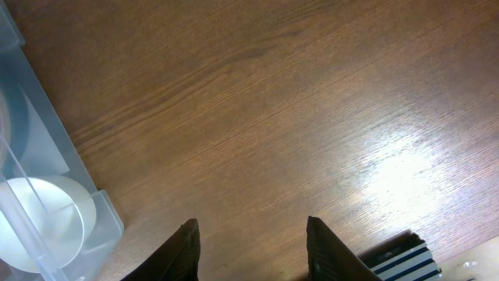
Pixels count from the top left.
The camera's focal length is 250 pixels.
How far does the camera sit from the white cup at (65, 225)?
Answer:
around 12.4 inches
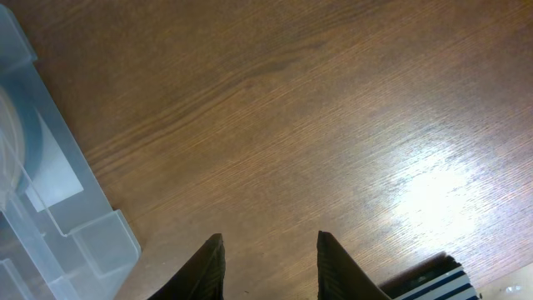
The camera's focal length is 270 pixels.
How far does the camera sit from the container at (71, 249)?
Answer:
around 14.0 inches
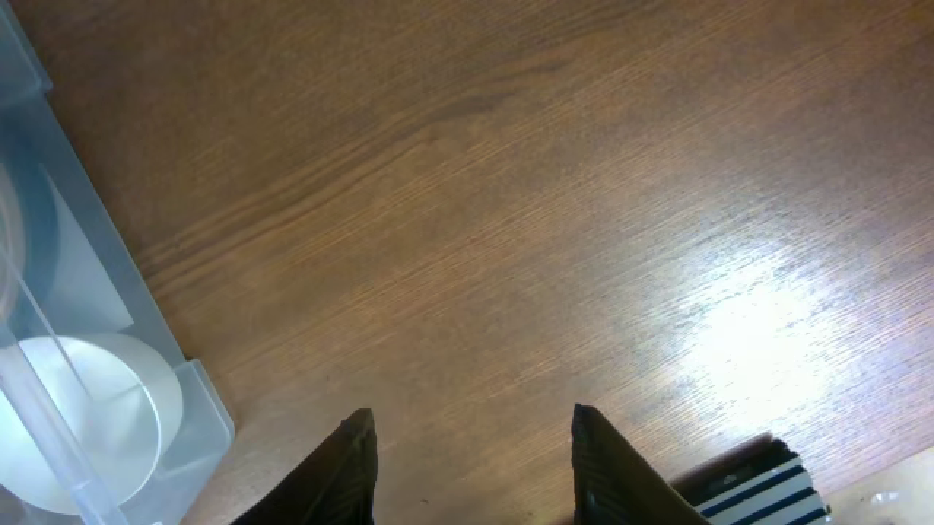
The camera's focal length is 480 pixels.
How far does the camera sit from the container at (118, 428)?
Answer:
around 12.2 inches
